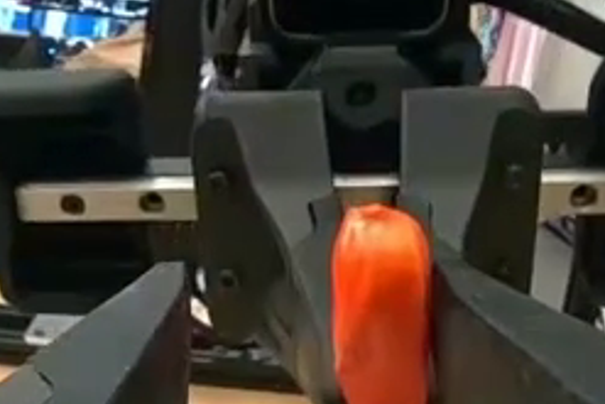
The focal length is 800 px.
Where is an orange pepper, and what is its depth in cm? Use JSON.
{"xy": [383, 255], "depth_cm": 10.0}
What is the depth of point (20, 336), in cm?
62.9
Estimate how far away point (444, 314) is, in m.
0.101
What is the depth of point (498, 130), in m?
0.162
